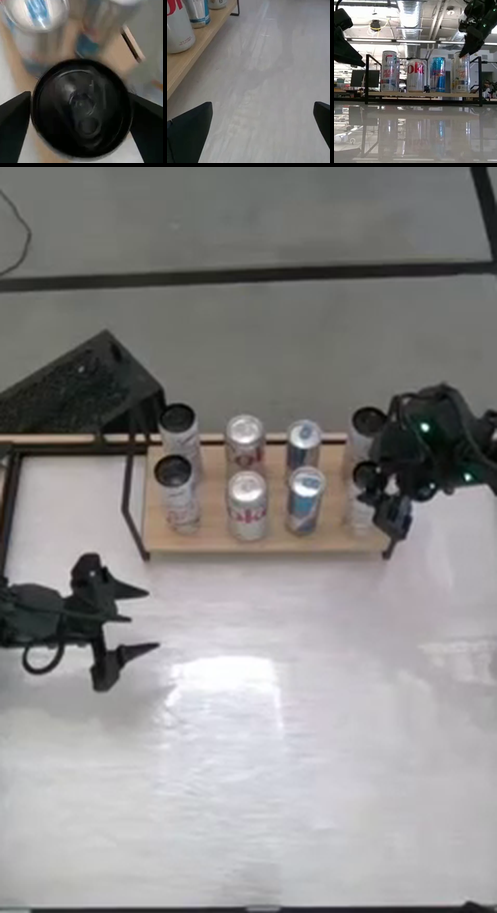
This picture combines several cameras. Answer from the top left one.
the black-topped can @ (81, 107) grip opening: 5.4 cm
